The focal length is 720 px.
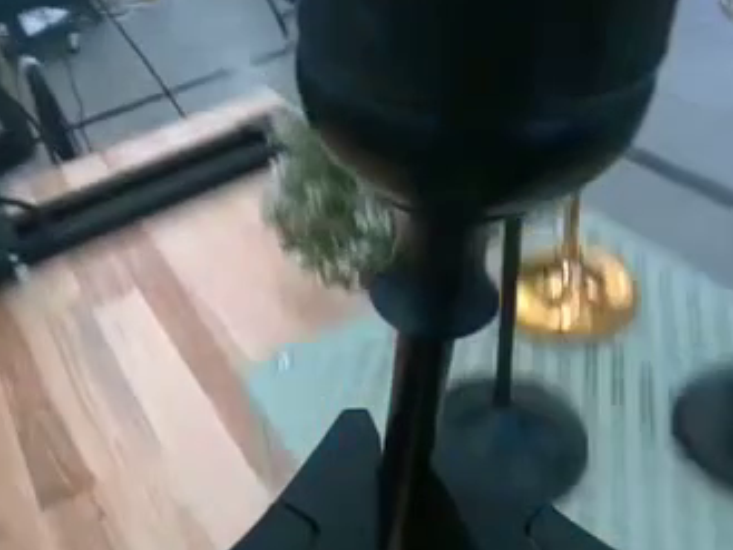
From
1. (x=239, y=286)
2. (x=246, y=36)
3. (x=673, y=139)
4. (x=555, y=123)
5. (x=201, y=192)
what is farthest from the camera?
(x=246, y=36)

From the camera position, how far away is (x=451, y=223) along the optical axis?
73mm

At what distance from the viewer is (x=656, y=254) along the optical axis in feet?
1.24

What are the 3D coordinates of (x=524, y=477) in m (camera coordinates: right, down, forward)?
(0.058, 0.075, 0.269)

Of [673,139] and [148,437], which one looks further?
[673,139]

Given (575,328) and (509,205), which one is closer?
(509,205)

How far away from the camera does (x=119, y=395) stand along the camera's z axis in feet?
1.71

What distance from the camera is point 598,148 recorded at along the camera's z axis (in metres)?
0.07

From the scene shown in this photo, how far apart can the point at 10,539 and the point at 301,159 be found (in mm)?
298

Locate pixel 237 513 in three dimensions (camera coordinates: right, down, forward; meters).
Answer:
(-0.080, 0.146, 0.434)

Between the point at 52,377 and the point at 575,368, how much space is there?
402 mm

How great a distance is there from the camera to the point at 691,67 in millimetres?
2700

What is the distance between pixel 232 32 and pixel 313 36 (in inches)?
142.33

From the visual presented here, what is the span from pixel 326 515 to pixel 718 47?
313.4 cm

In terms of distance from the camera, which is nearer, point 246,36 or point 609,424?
point 609,424

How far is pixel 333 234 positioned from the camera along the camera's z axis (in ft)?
1.39

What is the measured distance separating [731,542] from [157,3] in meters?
4.15

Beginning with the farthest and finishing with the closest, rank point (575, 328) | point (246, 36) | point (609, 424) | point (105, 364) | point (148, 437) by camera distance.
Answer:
point (246, 36), point (105, 364), point (148, 437), point (575, 328), point (609, 424)

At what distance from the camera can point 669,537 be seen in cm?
25.7

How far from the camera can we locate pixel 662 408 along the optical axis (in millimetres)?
302

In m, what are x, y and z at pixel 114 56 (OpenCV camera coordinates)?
(-1.177, -1.014, 3.372)

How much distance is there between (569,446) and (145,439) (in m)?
0.31

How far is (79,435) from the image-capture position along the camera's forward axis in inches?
19.50
